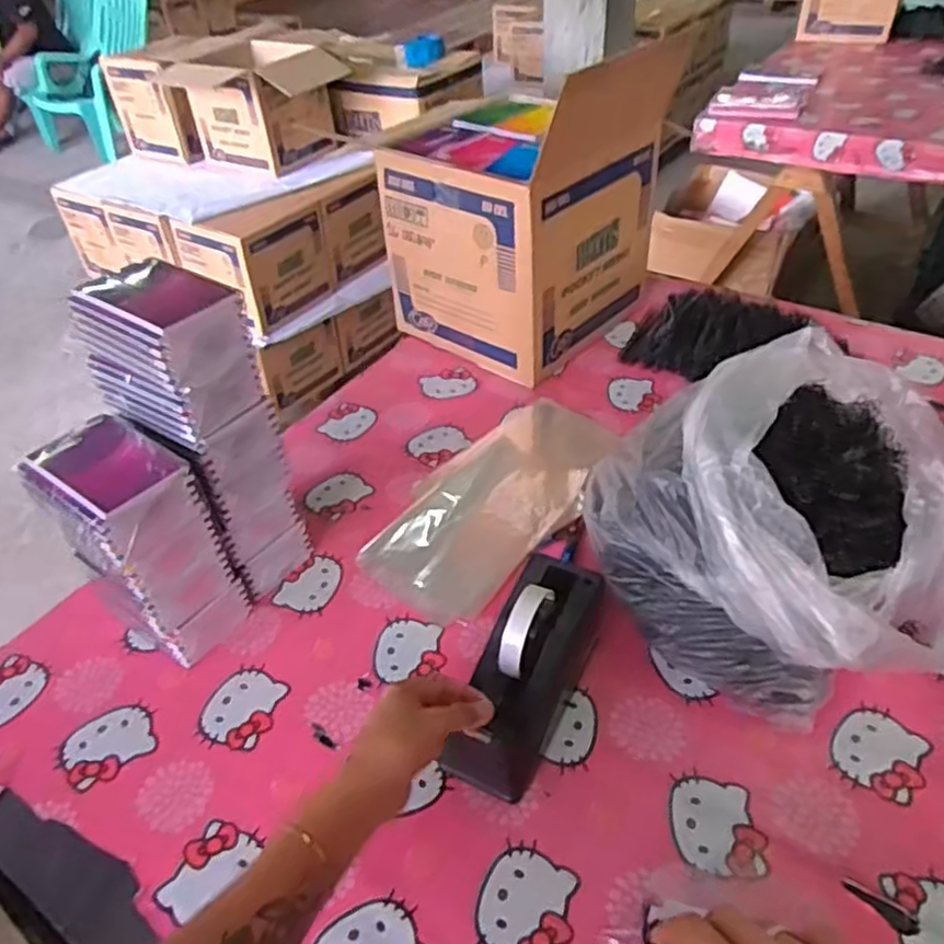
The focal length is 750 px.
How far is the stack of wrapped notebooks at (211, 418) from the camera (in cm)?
76.9
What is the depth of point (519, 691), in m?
0.644
